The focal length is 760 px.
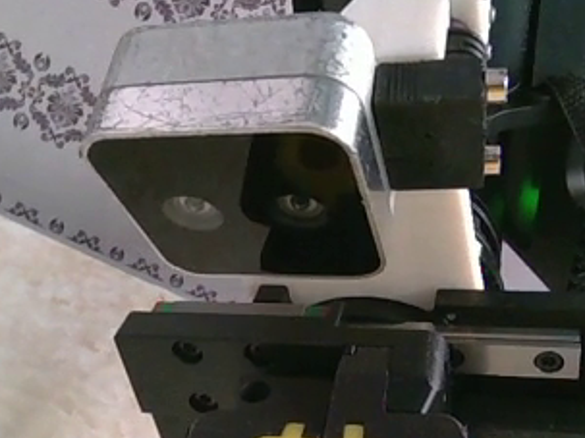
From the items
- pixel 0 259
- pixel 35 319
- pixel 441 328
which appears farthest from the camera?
pixel 0 259

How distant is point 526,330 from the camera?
152 mm

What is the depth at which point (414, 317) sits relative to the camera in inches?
6.33

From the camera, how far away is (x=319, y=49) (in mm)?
112

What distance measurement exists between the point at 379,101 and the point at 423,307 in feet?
0.21

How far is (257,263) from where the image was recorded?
0.14 meters

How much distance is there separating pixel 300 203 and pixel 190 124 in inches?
0.86

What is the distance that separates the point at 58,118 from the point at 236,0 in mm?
184

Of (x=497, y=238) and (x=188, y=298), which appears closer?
(x=497, y=238)

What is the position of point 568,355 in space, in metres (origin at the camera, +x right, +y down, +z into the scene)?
(0.056, 0.028, 0.148)

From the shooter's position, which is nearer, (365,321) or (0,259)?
(365,321)

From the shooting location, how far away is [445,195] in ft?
0.43

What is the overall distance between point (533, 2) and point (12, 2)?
0.54 meters

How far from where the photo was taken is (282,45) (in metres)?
0.11

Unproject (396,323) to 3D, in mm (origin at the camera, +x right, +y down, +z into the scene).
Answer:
(22, 22, 159)

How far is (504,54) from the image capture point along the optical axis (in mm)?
194

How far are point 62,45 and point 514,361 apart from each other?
0.58 metres

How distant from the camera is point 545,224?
0.779 feet

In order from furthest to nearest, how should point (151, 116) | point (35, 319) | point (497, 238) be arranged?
1. point (35, 319)
2. point (497, 238)
3. point (151, 116)

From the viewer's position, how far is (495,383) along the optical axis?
0.16 meters

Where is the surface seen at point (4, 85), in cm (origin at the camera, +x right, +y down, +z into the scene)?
(-24.2, -11.1, 66.8)

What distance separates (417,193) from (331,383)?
0.04 m

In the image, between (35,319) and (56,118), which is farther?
(56,118)
